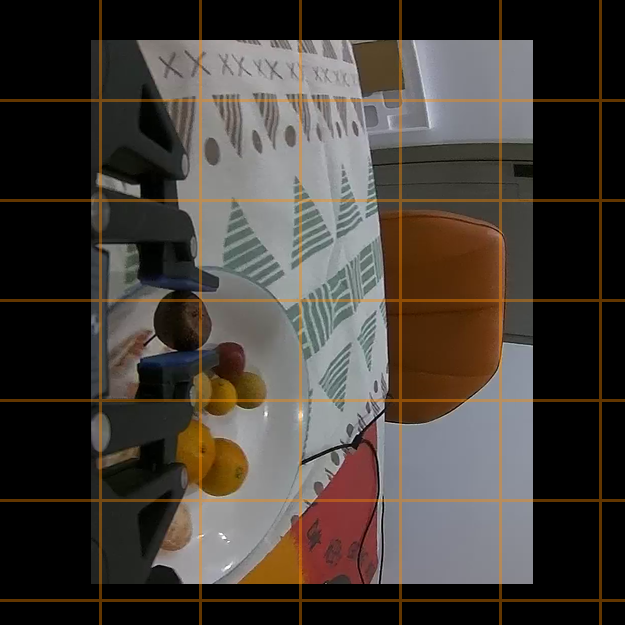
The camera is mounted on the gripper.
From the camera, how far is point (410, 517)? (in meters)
0.872

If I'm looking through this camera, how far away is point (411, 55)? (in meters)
1.268

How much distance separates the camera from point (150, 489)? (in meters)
0.072

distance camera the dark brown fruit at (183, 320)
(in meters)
0.122

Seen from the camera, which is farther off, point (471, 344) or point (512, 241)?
point (512, 241)

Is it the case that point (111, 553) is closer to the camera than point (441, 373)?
yes

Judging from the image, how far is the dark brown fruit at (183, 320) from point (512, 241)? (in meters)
1.607

